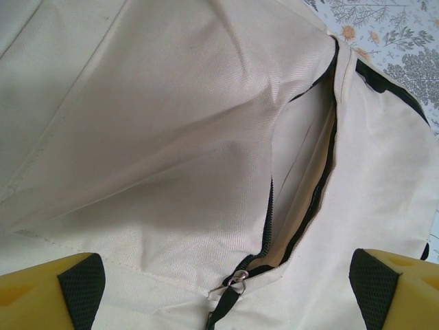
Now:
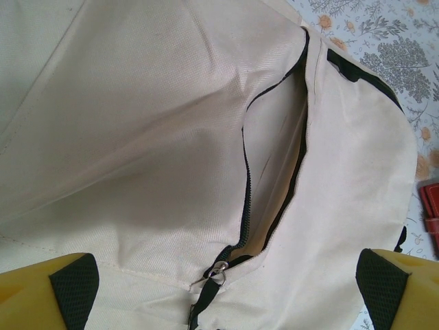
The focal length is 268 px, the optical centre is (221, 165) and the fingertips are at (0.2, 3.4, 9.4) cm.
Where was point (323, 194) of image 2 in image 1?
[344, 207]
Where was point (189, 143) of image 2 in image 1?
[219, 154]
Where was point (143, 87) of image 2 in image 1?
[176, 97]
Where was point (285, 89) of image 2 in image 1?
[310, 98]
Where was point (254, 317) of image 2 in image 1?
[270, 328]
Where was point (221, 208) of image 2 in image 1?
[246, 218]
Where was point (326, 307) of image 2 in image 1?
[343, 322]
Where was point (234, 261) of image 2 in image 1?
[254, 271]
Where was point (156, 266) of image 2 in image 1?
[177, 271]
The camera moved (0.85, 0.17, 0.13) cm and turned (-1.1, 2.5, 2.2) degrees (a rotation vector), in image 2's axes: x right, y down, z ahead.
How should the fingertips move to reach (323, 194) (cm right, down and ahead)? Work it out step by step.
Same point in image 1: (344, 207)
Lens distortion: small
With the camera's turn undone = (344, 207) rotated by (1.1, -2.5, -2.2) degrees = (331, 197)
Disparity in x = 331 - 323 = 8 px, too small to triangulate
Depth ≈ 25.6 cm
Right of the camera = (x - centre x) * depth / focal length = (323 - 221) * 25.6 / 268 = 9.7 cm
Down from the camera = (y - centre y) * depth / focal length = (194 - 165) * 25.6 / 268 = 2.8 cm
Offset = (right, down, depth) - fingertips = (9.7, 2.8, 25.6) - (0.2, 3.4, 9.4) = (9.5, -0.6, 16.2) cm
Between the fingers? no
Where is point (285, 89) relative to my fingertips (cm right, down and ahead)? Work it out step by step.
Same point in image 1: (310, 98)
Lens distortion: small
With the camera's turn undone = (310, 98) rotated by (1.1, -2.5, -2.2) degrees = (295, 90)
Disparity in x = 295 - 285 = 10 px
Pixels from centre = 295 - 221 = 74 px
Depth = (focal length * move right - pixels from centre * move ahead) / disparity = (268 * 0.85 - 74 * 0.13) / 10 = (227.8 - 9.62) / 10 = 218.18 / 10 = 21.8 cm
Right of the camera = (x - centre x) * depth / focal length = (285 - 221) * 21.8 / 268 = 5.2 cm
Down from the camera = (y - centre y) * depth / focal length = (89 - 165) * 21.8 / 268 = -6.2 cm
Offset = (right, down, depth) - fingertips = (5.2, -6.2, 21.8) - (0.2, 3.4, 9.4) = (5.0, -9.6, 12.4) cm
Between the fingers? no
